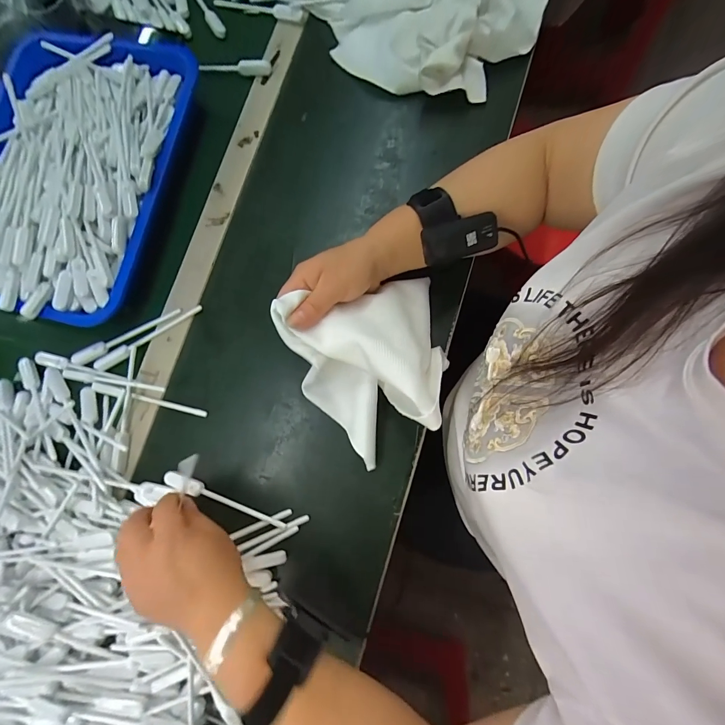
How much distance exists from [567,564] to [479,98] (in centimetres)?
47.9

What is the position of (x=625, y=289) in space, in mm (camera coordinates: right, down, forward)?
(172, -48, 229)

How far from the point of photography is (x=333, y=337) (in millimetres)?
325

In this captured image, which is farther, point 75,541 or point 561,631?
point 75,541

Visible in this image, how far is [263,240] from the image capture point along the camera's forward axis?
1.419 feet

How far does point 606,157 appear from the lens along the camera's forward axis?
0.894 ft

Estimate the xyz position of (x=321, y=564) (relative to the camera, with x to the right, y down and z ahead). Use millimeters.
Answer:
(-42, 207, 358)

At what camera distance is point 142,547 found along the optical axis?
27.8 cm

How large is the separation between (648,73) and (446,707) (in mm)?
2036

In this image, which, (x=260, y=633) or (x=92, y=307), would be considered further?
(x=92, y=307)

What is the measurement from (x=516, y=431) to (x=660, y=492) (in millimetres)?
104

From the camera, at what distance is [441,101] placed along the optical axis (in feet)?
1.377

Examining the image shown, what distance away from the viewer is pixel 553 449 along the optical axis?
0.242 metres

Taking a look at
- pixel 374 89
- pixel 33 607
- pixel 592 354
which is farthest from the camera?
pixel 374 89

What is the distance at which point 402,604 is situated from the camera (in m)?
1.036

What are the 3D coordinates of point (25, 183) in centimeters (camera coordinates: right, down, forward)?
(-39.9, -21.2, 41.5)

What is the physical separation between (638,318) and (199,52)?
2.097 feet

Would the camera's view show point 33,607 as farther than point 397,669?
No

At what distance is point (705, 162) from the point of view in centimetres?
20.1

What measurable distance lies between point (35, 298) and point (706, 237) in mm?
593

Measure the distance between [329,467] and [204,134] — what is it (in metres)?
0.509

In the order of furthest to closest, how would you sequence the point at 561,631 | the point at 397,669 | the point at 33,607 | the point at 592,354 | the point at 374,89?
the point at 397,669 → the point at 374,89 → the point at 33,607 → the point at 592,354 → the point at 561,631

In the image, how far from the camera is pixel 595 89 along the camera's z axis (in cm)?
116.8
